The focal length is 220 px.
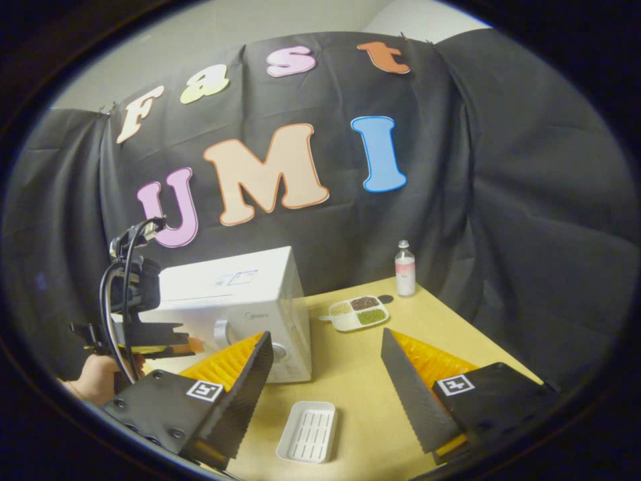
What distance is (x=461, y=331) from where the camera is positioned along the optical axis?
1.209ft

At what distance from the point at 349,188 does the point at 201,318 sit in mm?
569

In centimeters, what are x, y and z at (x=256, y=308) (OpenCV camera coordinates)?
(-9.1, 10.8, 27.7)

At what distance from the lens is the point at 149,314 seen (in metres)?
0.27

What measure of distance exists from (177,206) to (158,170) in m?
0.20

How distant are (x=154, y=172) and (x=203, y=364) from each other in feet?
2.81

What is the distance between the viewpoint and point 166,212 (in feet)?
2.09

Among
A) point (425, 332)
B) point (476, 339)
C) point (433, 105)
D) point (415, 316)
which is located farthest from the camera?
point (433, 105)

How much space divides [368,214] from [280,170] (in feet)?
1.06

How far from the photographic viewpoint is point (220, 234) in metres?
0.67

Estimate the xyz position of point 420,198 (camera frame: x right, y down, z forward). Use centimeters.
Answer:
(34.7, -16.6, 67.3)

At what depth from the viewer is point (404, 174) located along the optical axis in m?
0.66

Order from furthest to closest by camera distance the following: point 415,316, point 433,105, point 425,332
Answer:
point 433,105 → point 415,316 → point 425,332

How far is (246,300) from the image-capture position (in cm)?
27.9

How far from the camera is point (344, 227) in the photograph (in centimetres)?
68.7

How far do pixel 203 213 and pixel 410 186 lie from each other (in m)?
0.71

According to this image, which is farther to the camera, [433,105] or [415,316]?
[433,105]

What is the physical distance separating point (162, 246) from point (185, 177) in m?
0.32

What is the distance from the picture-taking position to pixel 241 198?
0.64m

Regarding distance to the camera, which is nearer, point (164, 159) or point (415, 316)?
point (415, 316)

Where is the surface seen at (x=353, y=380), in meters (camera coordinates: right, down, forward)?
(0.064, 0.308, 0.330)

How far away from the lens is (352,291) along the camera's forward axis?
70.7 cm

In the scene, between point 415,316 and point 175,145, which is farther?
point 175,145
